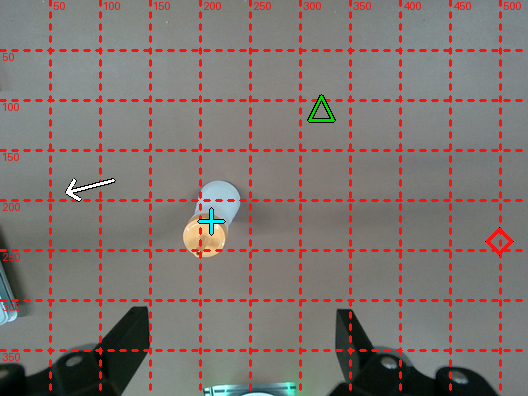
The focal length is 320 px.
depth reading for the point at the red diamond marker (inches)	22.7
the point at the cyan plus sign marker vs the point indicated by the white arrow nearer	point at the cyan plus sign marker
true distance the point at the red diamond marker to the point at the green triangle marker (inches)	16.2
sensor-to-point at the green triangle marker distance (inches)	19.8
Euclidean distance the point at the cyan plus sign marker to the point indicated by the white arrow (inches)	12.3
